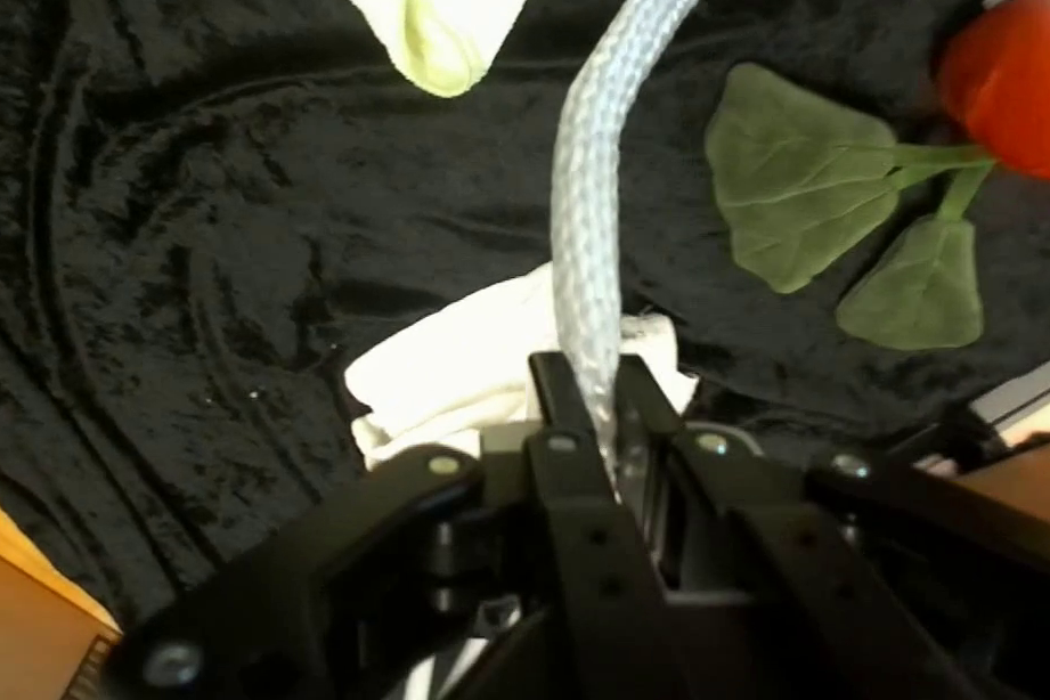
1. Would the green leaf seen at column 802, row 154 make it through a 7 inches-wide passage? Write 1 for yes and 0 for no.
1
